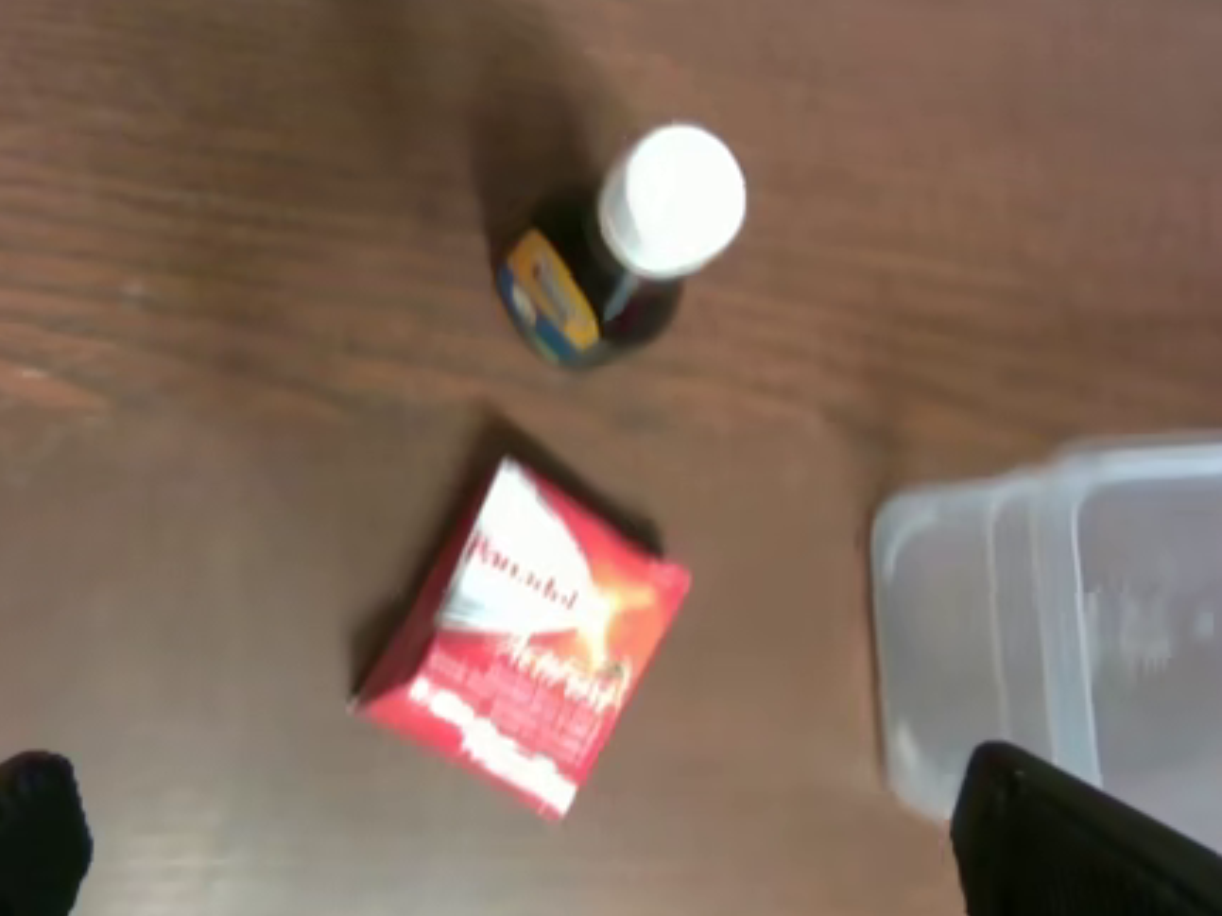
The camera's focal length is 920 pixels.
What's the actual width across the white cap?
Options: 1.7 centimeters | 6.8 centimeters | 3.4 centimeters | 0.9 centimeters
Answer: 3.4 centimeters
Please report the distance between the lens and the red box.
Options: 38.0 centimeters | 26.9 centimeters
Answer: 26.9 centimeters
